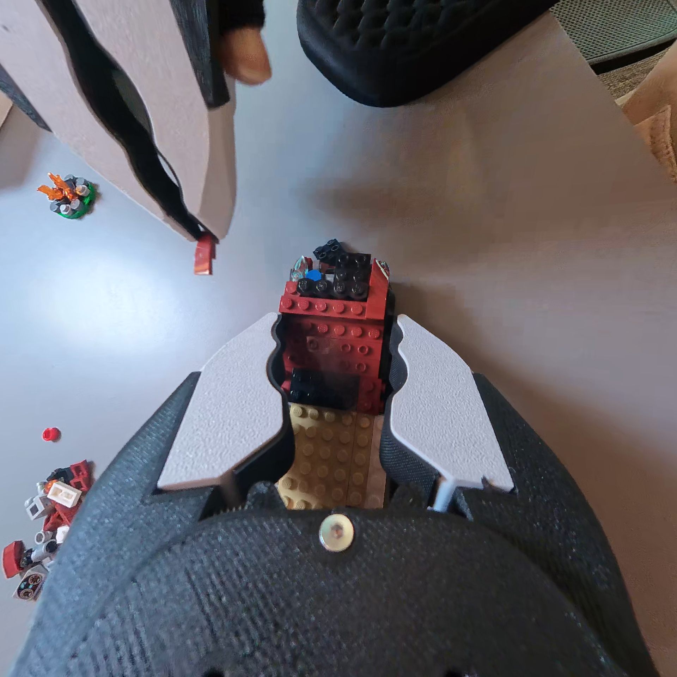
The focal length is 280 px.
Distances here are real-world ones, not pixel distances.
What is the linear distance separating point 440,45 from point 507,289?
0.15 metres

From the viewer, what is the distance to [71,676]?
36 millimetres

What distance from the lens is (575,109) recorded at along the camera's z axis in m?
0.16

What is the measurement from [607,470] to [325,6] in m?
0.31

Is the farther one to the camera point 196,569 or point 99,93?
point 99,93

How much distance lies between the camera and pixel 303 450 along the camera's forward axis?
13.0 cm

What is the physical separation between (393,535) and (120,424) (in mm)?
188

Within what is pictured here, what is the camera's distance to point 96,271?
0.645 feet

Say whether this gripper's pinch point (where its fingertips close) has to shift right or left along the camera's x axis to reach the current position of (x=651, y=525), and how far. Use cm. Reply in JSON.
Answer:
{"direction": "right", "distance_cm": 13.4}

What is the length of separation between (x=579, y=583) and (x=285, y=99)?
0.27 m

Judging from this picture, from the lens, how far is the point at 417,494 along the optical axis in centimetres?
5.9

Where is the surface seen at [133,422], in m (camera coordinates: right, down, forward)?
(-0.123, 0.051, 0.171)

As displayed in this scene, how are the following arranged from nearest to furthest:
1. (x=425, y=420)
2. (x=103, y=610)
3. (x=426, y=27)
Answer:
(x=103, y=610) < (x=425, y=420) < (x=426, y=27)

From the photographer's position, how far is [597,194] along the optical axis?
5.96 inches

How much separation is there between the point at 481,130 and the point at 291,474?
21.8cm

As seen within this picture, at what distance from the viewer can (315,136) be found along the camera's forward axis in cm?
18.8

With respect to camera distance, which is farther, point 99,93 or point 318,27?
point 318,27

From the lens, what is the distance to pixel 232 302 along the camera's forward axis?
175 millimetres

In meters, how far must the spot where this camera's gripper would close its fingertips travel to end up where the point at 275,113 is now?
0.16

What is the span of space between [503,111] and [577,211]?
76 millimetres

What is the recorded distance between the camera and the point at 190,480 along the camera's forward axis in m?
0.06

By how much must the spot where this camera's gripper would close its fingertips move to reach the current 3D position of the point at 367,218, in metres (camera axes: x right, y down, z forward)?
(0.018, -0.063, 0.027)

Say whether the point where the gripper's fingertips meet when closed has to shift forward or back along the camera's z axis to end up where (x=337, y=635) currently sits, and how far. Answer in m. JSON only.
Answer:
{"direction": "back", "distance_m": 0.105}

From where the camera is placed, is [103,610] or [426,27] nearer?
[103,610]

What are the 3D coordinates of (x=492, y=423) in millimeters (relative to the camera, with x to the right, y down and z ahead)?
(41, 23, 75)

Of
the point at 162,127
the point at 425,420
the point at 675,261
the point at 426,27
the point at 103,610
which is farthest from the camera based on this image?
the point at 426,27

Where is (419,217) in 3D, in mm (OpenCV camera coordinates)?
(47, -71, 166)
